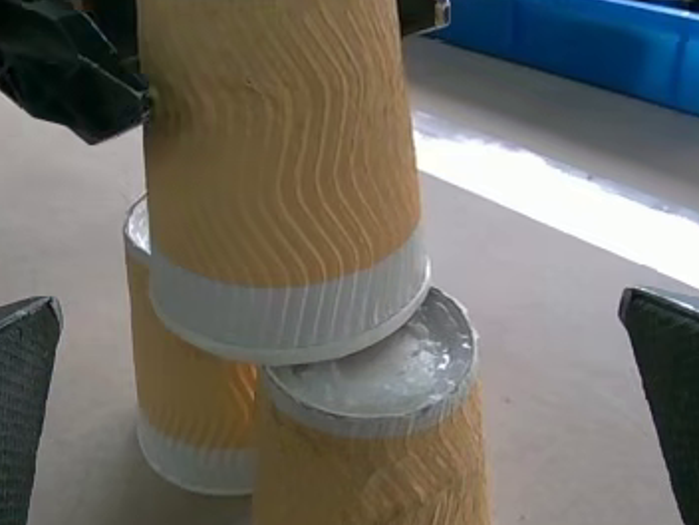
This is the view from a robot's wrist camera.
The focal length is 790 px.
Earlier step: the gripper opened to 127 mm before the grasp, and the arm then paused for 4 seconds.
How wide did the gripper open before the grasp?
127 mm
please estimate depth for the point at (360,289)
6.9 inches
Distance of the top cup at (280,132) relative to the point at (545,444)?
6.4 inches
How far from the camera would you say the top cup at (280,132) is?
6.2 inches
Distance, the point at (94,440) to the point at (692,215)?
11.6 inches
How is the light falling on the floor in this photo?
A bright, washed-out strip of light crosses the floor on the right, while the rest is more dimly lit.
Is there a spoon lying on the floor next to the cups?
No, there isn't.
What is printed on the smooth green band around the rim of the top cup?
The band on the top cup isn't green; it is a pale grey-white.
